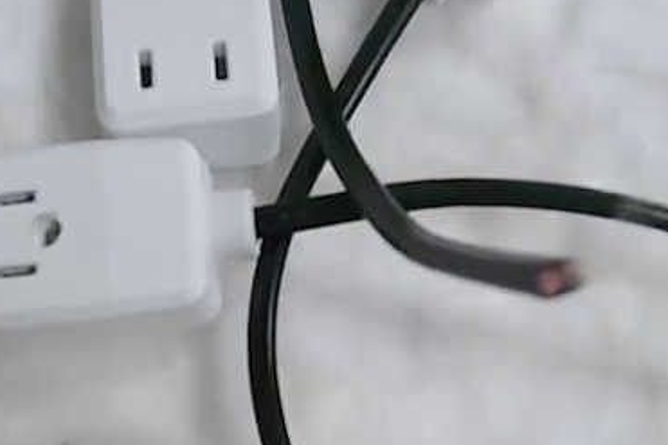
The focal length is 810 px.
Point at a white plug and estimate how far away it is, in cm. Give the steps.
Pixel: (184, 26)
Edge pixels: (94, 36), (272, 36)
Size in the image = 272 − 94 = 178 px
Actual size ≈ 3.4 cm
Distance = focal length × actual size ÷ size in the image = 810 × 3.4 ÷ 178 = 15.5 cm
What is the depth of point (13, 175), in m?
0.148
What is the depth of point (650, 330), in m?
0.155
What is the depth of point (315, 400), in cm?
16.1
